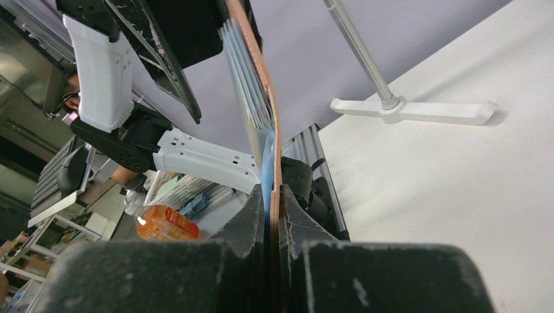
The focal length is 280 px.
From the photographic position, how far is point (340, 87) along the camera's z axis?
2.354 ft

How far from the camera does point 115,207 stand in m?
4.583

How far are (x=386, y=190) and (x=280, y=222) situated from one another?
43.7 centimetres

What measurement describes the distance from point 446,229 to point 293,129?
0.484 metres

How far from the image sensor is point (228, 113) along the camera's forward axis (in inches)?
29.49

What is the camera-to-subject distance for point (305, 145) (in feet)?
2.428

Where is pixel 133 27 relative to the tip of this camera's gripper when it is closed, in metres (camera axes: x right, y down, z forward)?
(-0.088, -0.099, 0.027)

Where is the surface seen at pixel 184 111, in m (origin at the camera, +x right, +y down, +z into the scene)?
(-0.239, -0.120, 0.740)

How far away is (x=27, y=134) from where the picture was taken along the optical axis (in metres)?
4.187

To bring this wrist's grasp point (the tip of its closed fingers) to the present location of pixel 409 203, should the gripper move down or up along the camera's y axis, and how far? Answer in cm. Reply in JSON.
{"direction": "down", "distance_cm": 5.5}

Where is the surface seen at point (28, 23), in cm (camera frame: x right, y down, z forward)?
(-50.9, -27.6, 57.9)

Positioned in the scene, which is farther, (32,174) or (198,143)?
(32,174)

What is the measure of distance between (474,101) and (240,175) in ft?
1.367

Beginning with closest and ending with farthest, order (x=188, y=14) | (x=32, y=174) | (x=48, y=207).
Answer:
(x=188, y=14) < (x=48, y=207) < (x=32, y=174)

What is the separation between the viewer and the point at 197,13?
0.651ft

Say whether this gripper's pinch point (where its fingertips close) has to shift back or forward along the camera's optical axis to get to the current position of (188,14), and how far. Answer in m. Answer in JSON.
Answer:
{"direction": "forward", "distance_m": 0.047}

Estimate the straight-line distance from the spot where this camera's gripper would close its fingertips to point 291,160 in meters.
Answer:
0.332

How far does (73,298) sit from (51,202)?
0.751 meters

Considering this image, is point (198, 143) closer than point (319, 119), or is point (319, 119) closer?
point (198, 143)

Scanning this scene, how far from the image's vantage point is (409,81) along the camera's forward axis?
24.60 inches

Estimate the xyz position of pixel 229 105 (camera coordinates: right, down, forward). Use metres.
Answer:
(-0.119, -0.136, 0.734)

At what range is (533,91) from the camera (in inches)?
16.65

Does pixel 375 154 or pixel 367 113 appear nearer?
pixel 375 154

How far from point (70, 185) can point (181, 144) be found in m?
0.248

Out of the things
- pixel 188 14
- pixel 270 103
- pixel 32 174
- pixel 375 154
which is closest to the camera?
pixel 270 103

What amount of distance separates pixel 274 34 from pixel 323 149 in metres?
0.287

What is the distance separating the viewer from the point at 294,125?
2.580ft
